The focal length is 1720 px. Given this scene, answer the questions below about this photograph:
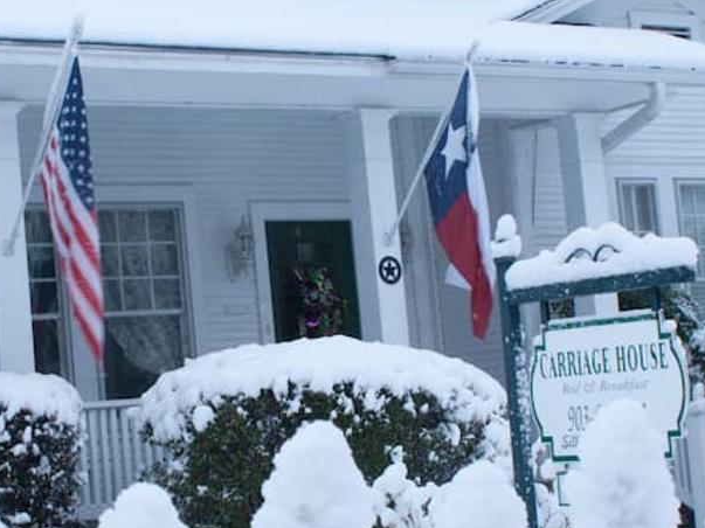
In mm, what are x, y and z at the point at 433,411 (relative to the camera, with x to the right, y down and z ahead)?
(453, 834, 9776)

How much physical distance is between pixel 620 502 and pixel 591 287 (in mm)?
2348

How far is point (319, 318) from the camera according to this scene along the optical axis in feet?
45.4

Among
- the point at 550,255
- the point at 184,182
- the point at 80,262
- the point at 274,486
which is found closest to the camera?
the point at 274,486

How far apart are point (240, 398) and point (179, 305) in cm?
392

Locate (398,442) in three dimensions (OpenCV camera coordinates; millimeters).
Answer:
(250, 986, 9571)

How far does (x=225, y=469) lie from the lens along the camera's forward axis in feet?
31.0

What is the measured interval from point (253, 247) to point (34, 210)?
73.5 inches

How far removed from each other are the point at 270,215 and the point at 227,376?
4381 millimetres

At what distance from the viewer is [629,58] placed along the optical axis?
12.7m

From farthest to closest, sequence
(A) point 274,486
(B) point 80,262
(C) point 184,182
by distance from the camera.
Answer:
(C) point 184,182, (B) point 80,262, (A) point 274,486

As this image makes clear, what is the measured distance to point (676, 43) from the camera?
1380 cm

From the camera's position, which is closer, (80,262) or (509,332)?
(509,332)

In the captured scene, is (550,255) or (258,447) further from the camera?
(258,447)

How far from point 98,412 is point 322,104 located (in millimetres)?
2642

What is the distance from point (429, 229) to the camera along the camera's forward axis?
1488 centimetres

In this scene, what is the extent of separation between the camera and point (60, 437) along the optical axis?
989 cm

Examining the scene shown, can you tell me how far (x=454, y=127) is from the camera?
9.59m

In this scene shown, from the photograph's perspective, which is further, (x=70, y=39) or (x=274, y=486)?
(x=70, y=39)

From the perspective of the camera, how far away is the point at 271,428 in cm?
950

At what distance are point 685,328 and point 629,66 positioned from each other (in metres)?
2.66

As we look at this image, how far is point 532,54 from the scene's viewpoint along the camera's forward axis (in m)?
12.1

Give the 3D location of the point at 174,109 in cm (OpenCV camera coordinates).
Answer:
(-137, -120, 1324)
